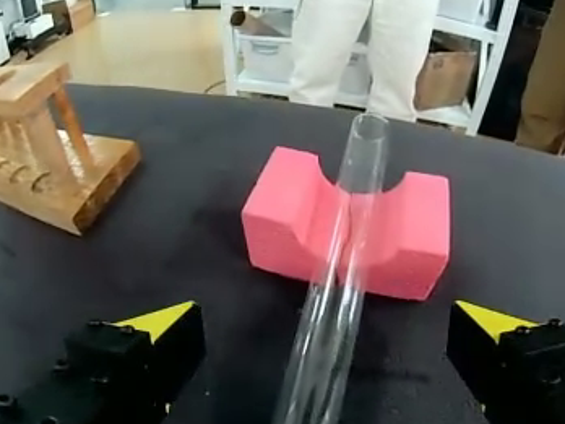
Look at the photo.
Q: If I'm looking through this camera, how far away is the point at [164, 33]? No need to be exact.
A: 253 centimetres
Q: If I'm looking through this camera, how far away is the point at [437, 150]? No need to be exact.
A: 22 centimetres
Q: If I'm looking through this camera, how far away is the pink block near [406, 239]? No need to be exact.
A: 12 centimetres
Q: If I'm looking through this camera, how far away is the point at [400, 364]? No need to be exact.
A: 12 centimetres
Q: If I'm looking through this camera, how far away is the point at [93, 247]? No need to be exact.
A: 16 centimetres
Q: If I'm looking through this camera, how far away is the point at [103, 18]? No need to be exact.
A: 309 centimetres
